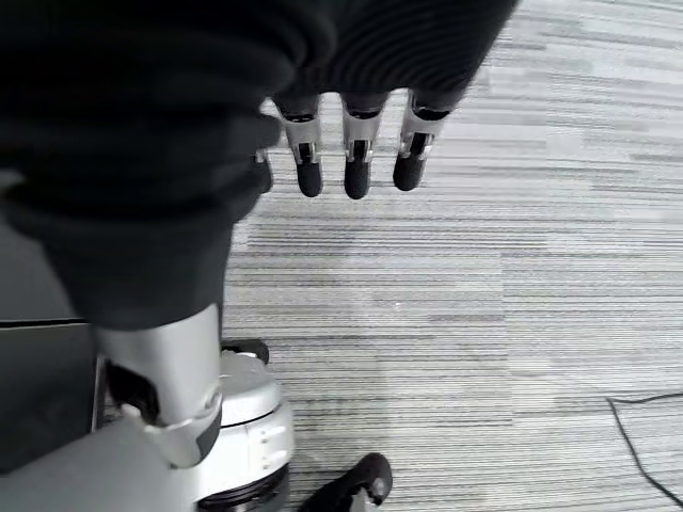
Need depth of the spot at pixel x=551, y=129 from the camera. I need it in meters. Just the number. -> 0.658
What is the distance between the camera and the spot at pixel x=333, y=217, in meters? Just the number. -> 0.606
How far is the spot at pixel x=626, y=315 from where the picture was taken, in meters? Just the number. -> 0.621
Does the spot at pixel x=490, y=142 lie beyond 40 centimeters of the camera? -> Yep
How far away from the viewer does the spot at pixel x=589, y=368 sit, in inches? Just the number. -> 23.7
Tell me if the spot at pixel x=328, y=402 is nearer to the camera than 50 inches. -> Yep
